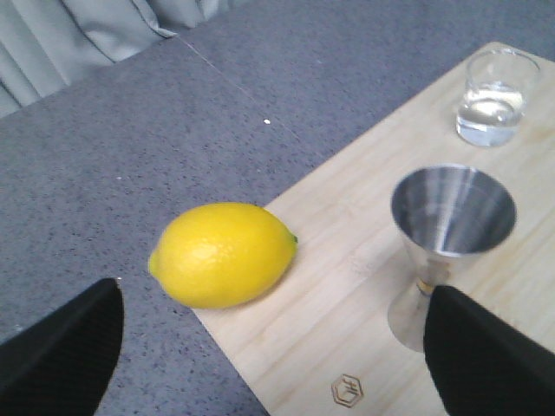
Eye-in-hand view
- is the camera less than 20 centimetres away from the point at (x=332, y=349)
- nope
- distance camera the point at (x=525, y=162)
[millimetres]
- about 326 millimetres
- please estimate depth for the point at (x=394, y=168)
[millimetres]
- about 341 millimetres
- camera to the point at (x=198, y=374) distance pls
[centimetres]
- about 27.9 centimetres
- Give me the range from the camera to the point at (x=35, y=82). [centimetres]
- about 50.7 centimetres
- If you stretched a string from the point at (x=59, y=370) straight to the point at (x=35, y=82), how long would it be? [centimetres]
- about 51.6 centimetres
